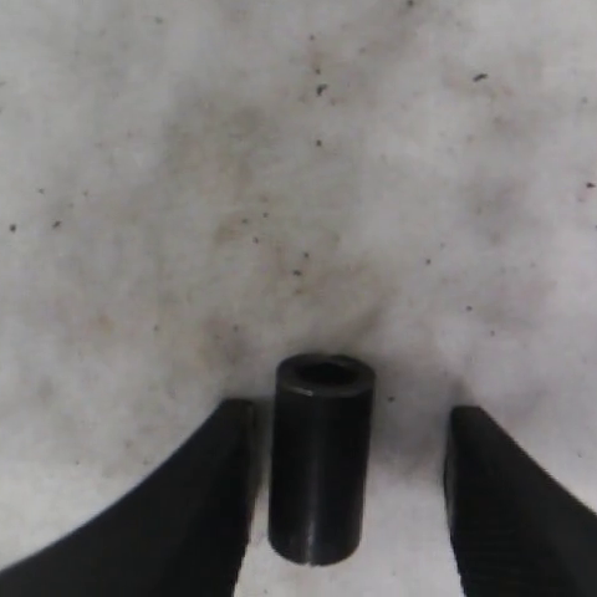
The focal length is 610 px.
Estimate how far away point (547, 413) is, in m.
0.122
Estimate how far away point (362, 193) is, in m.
0.108
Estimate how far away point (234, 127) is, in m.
0.103
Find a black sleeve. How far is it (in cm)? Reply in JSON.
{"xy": [317, 464], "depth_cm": 10.0}
